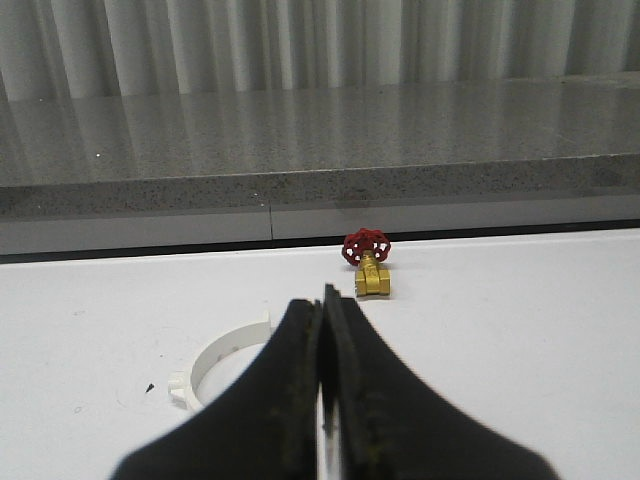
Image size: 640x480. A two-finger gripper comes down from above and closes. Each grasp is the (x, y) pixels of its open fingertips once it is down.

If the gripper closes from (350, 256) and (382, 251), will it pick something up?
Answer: No

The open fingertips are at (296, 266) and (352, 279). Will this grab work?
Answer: No

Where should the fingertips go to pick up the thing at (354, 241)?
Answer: [[335, 252], [389, 264]]

